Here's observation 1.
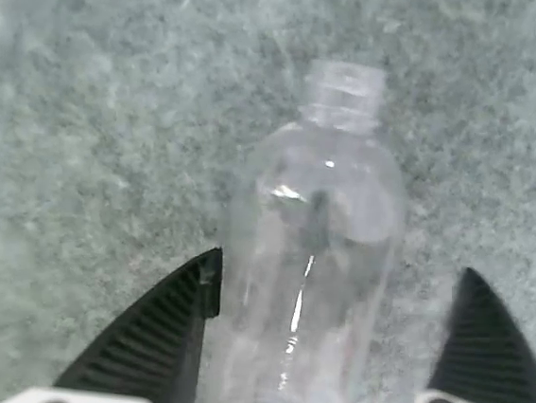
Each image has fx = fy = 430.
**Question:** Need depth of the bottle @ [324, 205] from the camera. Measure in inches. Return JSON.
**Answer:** {"value_in": 5.2}

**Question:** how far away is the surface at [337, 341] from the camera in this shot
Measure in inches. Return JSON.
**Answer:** {"value_in": 5.5}

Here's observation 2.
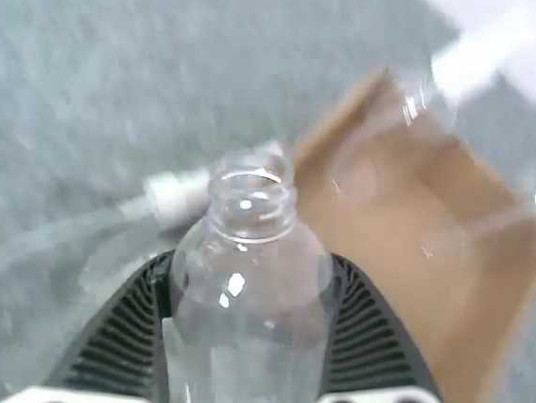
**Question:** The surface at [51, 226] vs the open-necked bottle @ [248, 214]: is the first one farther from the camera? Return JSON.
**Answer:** {"value": true}

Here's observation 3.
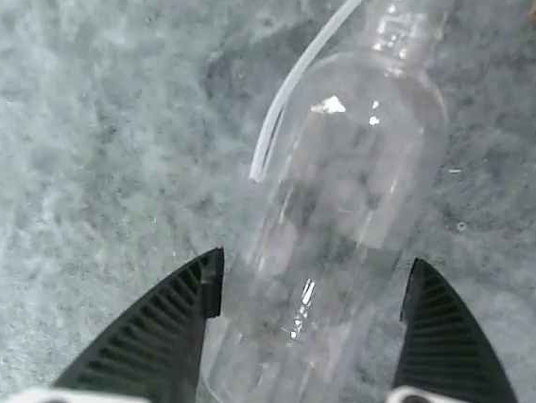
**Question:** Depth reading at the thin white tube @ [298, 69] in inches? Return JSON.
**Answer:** {"value_in": 6.1}

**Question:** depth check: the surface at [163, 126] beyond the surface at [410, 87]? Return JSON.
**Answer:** {"value": true}

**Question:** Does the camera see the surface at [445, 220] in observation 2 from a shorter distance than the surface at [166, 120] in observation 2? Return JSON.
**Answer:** {"value": false}

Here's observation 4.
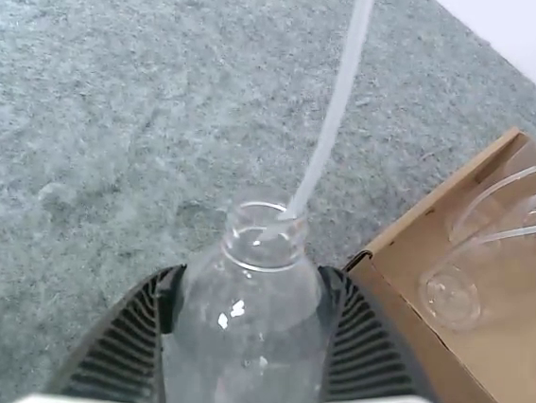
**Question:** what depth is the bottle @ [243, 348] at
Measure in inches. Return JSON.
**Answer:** {"value_in": 4.8}

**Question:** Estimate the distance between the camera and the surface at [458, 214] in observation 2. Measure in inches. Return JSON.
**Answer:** {"value_in": 15.2}

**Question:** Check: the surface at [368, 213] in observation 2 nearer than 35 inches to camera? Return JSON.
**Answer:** {"value": true}

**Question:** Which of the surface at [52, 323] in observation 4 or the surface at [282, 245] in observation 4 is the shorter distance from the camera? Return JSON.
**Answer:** {"value": "surface at [282, 245] in observation 4"}

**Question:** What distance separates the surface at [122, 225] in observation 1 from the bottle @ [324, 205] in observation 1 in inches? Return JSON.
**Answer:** {"value_in": 2.4}

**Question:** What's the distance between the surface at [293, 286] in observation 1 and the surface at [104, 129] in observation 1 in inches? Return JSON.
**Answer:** {"value_in": 2.8}

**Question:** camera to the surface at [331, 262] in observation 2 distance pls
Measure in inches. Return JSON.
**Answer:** {"value_in": 4.9}

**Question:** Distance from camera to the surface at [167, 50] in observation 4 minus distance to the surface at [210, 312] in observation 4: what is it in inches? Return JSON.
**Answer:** {"value_in": 8.2}

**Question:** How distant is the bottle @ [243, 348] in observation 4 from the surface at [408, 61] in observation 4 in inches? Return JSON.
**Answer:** {"value_in": 14.8}

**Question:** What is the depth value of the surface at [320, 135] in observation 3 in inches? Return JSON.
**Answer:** {"value_in": 5.5}

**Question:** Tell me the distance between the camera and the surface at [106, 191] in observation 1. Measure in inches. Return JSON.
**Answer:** {"value_in": 4.9}

